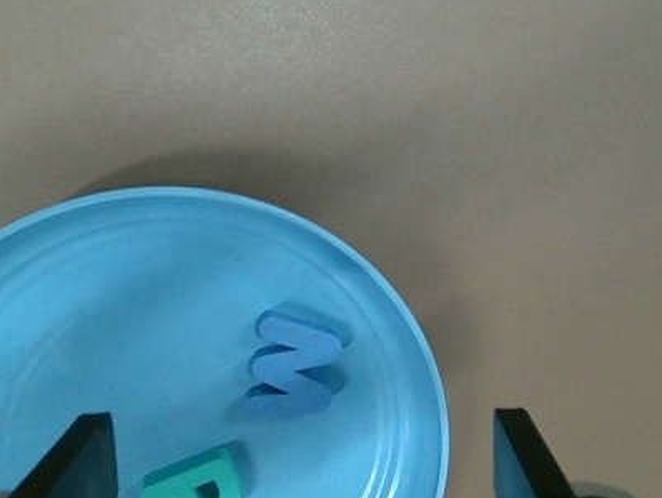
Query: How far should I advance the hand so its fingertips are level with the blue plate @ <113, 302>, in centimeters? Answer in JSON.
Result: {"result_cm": 6.5}
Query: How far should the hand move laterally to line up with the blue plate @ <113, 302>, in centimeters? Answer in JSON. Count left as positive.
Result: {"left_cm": 7.1}
